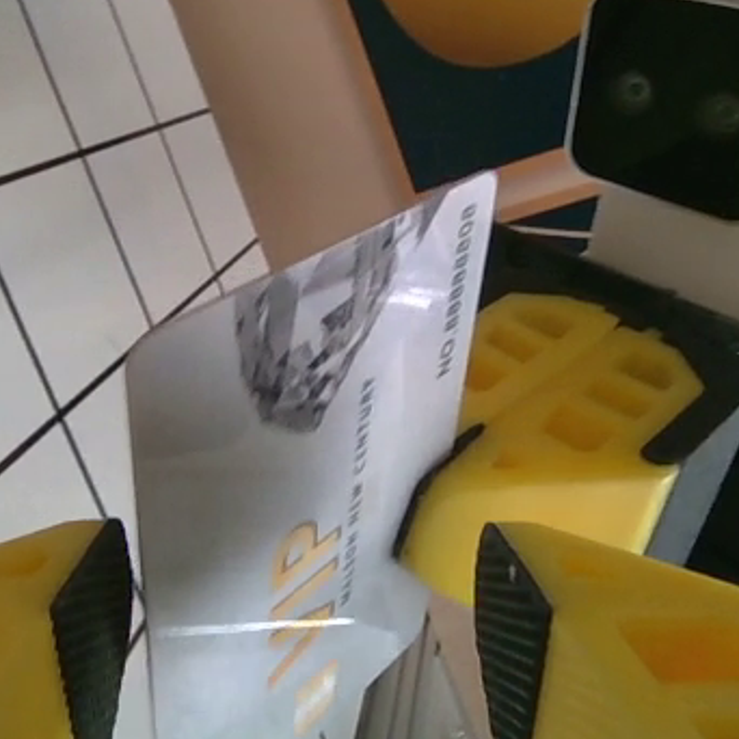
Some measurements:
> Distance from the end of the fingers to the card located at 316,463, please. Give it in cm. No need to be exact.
1 centimetre
